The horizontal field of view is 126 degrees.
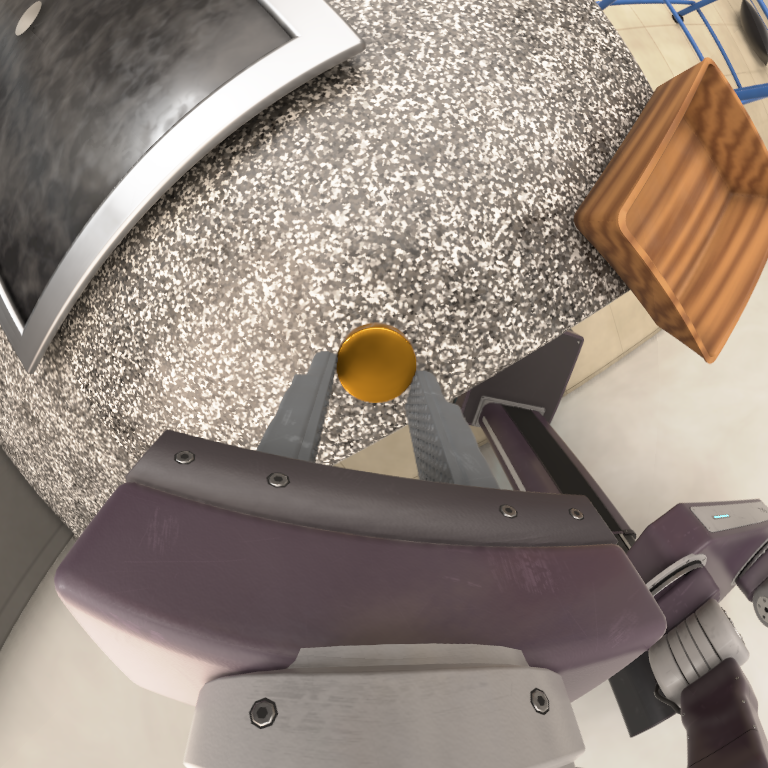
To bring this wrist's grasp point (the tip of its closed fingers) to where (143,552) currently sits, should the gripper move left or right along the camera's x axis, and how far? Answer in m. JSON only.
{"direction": "left", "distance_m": 0.030}

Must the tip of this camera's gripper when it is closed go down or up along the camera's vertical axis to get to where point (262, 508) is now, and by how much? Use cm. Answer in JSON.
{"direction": "down", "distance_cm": 2.3}

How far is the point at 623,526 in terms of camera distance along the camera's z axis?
65.7 centimetres

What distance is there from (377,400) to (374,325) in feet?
0.133

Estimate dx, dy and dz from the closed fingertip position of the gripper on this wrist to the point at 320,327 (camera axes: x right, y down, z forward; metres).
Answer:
(-0.070, -0.067, 0.227)

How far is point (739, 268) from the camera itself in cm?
29.7

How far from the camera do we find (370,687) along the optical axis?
0.027m

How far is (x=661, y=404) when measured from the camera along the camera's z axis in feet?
3.535

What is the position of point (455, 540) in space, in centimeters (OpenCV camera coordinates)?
(1.4, 3.0, 6.1)

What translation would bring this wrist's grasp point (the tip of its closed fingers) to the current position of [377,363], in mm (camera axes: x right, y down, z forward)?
(3, -9, -7)

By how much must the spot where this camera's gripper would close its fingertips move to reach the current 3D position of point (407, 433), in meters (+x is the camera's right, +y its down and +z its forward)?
(0.110, 0.221, 1.354)

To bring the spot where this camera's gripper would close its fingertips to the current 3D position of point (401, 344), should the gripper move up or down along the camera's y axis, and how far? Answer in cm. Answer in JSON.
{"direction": "up", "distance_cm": 1.9}

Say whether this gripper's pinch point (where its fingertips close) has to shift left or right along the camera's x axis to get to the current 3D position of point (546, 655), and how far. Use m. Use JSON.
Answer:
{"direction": "right", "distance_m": 0.031}

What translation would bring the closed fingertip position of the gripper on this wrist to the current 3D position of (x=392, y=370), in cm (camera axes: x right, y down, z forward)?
(1.1, -0.6, -0.5)

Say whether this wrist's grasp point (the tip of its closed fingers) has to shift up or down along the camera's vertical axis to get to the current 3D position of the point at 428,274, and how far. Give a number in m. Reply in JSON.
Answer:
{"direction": "up", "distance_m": 0.126}

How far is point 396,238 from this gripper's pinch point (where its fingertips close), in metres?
0.250

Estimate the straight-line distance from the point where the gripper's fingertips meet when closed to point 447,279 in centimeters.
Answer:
25.5

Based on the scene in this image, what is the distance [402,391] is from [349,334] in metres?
0.041

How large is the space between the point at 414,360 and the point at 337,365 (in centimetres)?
4.0

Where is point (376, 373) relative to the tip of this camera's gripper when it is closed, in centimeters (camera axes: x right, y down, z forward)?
(0.2, -0.4, -0.5)
